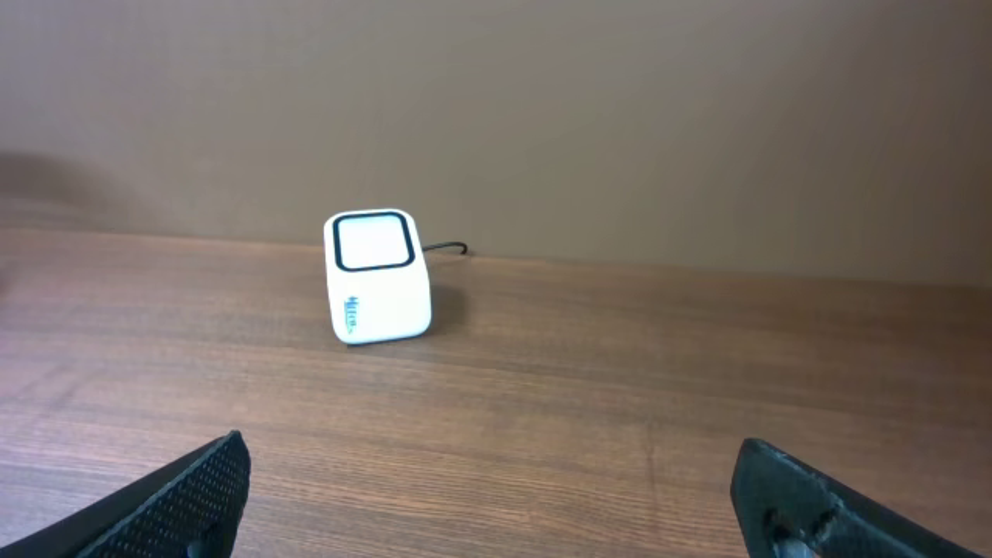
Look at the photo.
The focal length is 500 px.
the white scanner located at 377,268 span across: 0.088 metres.
